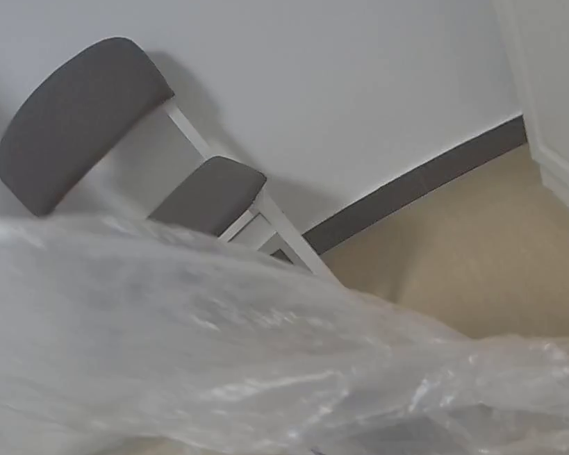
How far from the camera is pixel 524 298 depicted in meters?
0.581

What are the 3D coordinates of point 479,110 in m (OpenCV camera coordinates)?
(0.497, -0.348, 0.898)

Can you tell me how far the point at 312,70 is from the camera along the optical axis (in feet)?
2.836

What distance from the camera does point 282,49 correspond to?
84.0 centimetres

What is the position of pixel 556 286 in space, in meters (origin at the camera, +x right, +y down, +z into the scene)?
(0.513, 0.087, 0.555)

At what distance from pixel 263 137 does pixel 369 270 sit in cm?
43.1

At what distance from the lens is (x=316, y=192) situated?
102.6 cm

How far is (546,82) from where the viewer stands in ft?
1.755

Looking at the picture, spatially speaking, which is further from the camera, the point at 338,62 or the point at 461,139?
the point at 461,139

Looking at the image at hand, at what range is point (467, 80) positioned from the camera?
33.89 inches

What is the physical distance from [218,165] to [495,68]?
28.36 inches

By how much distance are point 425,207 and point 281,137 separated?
43.3 centimetres

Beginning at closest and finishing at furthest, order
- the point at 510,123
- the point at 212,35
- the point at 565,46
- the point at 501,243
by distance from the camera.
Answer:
the point at 565,46, the point at 501,243, the point at 212,35, the point at 510,123

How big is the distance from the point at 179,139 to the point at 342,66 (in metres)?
0.421

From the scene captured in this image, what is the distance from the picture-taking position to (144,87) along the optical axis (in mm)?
781

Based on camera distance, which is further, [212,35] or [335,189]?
[335,189]

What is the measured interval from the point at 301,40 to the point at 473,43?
41.2 centimetres

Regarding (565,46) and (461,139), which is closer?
(565,46)

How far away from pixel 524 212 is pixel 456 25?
48.9 centimetres

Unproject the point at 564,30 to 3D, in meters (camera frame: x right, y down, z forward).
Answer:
(0.367, -0.323, 0.415)

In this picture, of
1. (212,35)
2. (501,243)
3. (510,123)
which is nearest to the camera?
(501,243)

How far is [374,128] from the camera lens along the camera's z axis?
934 mm

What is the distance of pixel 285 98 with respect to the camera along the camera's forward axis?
89.9 centimetres
